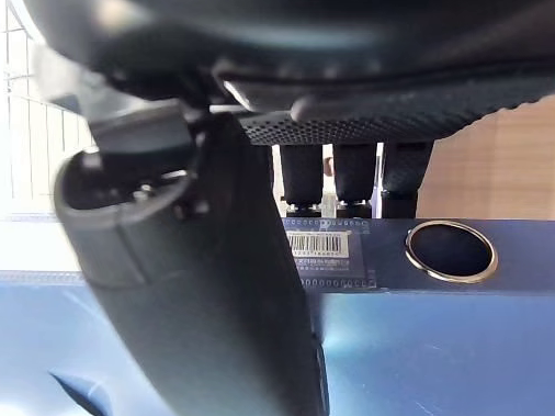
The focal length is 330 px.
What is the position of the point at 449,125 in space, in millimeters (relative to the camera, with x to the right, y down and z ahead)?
(38, -18, 71)

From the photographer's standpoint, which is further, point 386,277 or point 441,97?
point 386,277

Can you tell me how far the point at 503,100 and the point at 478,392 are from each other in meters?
0.086

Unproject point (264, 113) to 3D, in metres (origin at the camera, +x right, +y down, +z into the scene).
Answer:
(-0.002, -0.019, 0.069)

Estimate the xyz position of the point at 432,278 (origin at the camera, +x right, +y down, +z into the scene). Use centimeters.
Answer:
(4.0, 1.8, 8.2)

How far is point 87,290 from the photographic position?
0.102 meters

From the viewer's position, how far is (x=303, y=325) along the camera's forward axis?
0.073 meters

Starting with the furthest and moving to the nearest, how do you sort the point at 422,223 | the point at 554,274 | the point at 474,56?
the point at 422,223
the point at 554,274
the point at 474,56

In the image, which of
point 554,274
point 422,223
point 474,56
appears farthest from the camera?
point 422,223

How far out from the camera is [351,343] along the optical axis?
8.9 cm

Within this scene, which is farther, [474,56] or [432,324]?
[432,324]

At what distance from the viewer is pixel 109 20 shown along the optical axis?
5.0cm

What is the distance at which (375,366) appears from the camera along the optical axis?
9.4 centimetres

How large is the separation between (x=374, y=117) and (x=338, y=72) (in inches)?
0.58

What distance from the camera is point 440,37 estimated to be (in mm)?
48

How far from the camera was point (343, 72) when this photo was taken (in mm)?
54

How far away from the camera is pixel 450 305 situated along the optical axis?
0.080 m

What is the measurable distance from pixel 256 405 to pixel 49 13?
76mm

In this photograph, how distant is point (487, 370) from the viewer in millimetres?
90

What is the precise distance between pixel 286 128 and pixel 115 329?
0.176 ft

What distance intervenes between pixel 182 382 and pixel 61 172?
0.043 m

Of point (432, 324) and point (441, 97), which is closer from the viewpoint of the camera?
point (441, 97)

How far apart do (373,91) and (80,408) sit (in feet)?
0.480
